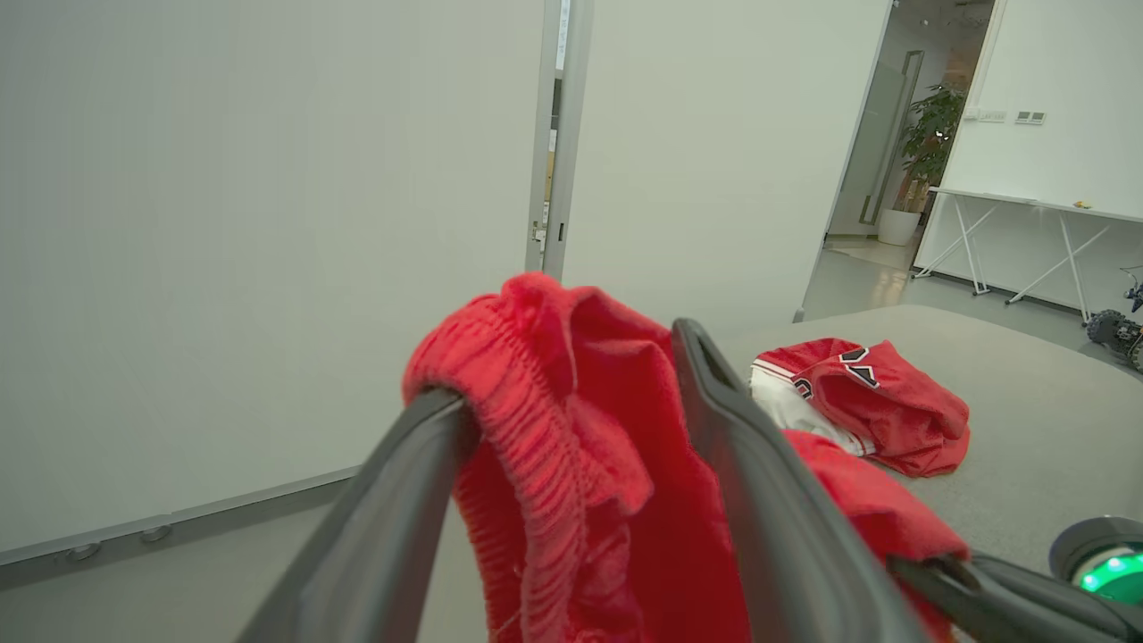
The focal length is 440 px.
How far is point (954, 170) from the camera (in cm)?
338.2
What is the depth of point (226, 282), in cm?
55.0
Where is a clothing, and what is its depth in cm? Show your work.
Position in the image: (875, 396)
Edges: (844, 428), (901, 357)
Size in the image = √((901 − 844)² + (428 − 357)²) = 91 px
Real size ≈ 9.2 cm
Depth = focal length × real size ÷ size in the image = 440 × 9.2 ÷ 91 = 44.5 cm
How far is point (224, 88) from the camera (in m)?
0.48
